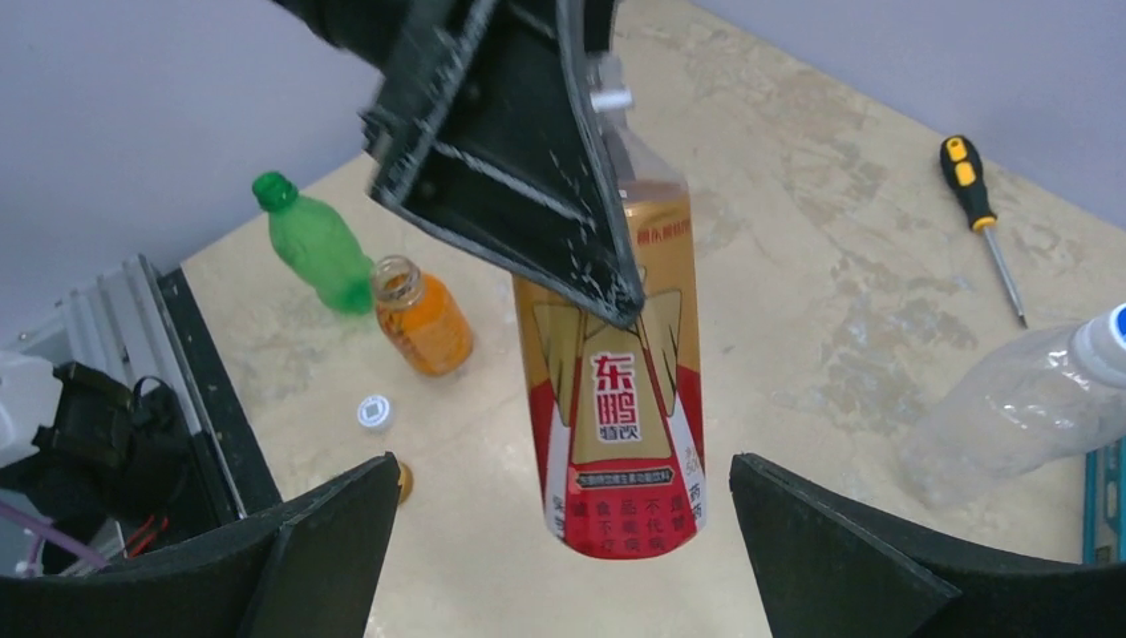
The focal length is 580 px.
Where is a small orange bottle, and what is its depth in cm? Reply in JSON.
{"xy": [424, 324], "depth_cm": 45.3}
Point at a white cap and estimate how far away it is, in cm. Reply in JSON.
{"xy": [1100, 335], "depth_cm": 24.0}
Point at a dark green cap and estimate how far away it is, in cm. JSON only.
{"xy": [275, 192], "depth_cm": 44.6}
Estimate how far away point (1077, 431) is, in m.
0.27
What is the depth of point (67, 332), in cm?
60.8
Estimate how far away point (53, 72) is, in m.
0.50
